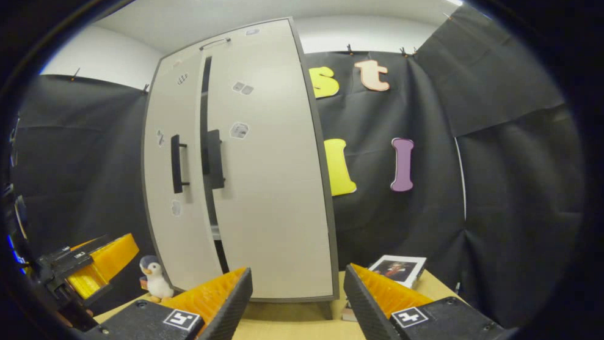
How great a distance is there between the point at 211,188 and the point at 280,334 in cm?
47.8

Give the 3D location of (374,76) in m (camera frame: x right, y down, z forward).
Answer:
(0.400, -0.602, 0.922)

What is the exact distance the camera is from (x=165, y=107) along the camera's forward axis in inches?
17.32

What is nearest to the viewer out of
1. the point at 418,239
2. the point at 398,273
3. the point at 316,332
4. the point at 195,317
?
the point at 195,317

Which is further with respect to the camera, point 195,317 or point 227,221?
point 227,221

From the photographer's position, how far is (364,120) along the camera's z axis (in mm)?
875

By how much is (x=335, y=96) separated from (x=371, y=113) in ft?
0.65

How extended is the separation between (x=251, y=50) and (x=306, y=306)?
88.4 centimetres

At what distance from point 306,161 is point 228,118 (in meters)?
0.21

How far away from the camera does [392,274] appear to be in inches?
18.61

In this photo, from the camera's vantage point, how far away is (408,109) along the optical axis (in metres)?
0.86

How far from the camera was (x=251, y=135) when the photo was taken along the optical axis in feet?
1.32

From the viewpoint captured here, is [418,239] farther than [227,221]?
Yes

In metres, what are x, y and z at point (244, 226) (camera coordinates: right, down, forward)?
(-0.124, 0.136, 0.391)

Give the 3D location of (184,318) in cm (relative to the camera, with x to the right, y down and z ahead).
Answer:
(-5.4, 7.6, 5.2)

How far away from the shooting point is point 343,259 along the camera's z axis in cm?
84.7

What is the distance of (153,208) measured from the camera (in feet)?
1.42

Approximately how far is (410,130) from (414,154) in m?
0.14

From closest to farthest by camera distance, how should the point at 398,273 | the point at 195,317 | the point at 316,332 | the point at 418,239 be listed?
the point at 195,317, the point at 316,332, the point at 398,273, the point at 418,239

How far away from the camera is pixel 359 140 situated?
2.862ft

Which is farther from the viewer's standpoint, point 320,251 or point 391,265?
point 391,265

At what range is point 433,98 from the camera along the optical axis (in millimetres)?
817

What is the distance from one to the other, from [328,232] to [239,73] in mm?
480
